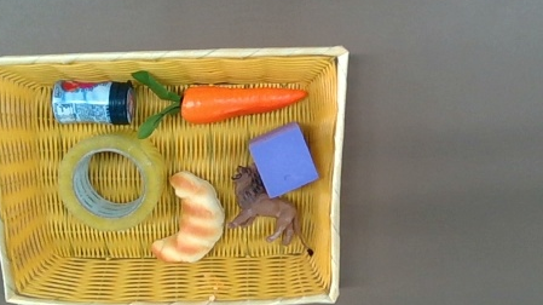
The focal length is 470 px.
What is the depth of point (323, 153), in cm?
53.5
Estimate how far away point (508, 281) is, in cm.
62.3
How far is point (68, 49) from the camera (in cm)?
53.8
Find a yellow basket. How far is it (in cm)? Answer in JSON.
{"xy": [61, 263], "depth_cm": 58.7}
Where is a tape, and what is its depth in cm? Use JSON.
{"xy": [98, 212], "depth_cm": 53.4}
